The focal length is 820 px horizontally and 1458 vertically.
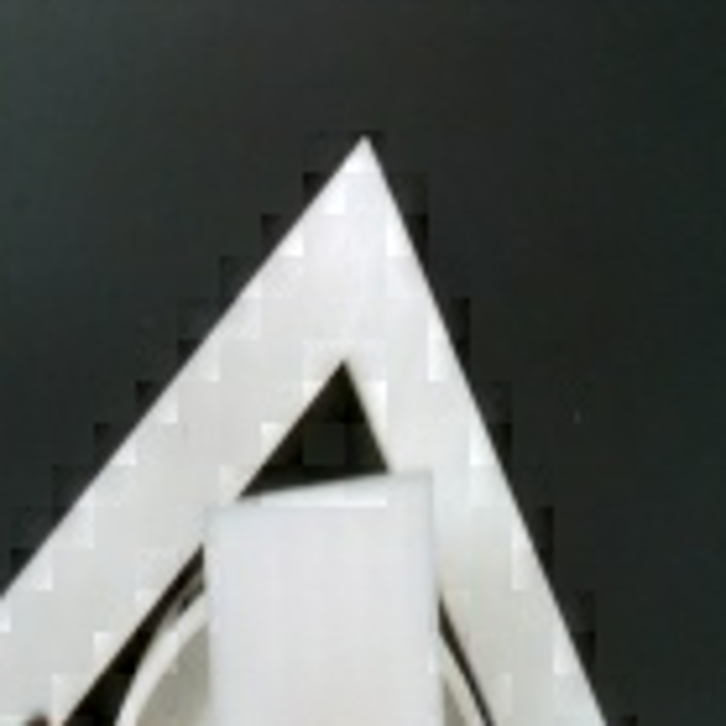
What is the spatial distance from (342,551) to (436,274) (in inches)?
3.86

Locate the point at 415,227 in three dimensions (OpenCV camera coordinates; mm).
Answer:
(14, -20, 217)

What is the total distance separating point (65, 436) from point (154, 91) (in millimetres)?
54

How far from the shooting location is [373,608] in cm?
12.7

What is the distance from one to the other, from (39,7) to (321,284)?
0.086 meters

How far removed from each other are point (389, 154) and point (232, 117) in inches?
1.61

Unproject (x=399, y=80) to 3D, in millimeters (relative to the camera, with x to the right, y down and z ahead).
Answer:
(10, -41, 216)

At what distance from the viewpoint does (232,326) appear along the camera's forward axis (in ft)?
0.601

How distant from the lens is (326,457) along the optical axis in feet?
0.699

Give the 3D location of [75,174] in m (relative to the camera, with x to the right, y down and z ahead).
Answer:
(-0.073, -0.027, 0.209)

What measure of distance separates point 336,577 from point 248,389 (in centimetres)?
6.3

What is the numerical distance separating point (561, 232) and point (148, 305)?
109 millimetres

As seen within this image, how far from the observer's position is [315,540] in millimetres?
126

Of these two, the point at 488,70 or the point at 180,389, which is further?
the point at 488,70

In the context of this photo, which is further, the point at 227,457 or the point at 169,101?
the point at 169,101

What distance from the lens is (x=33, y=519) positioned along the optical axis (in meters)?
0.208

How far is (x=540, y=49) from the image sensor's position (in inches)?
8.62

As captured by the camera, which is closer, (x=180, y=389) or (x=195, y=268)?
(x=180, y=389)

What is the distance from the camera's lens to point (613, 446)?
0.728 feet

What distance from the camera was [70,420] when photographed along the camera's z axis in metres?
0.209

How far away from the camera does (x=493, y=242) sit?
21.9 cm
